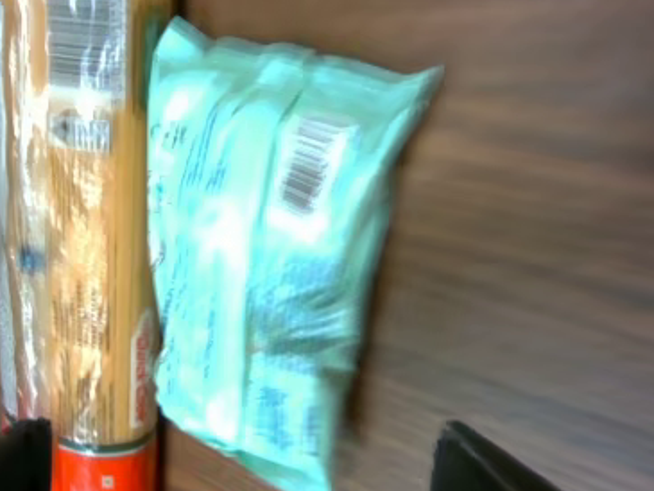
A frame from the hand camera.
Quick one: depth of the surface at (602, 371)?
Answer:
The depth is 151 millimeters.
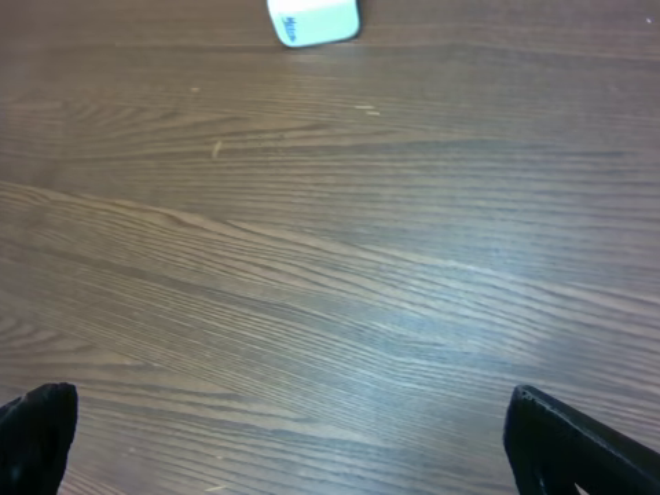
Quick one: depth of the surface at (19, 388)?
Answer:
The depth is 468 millimeters.
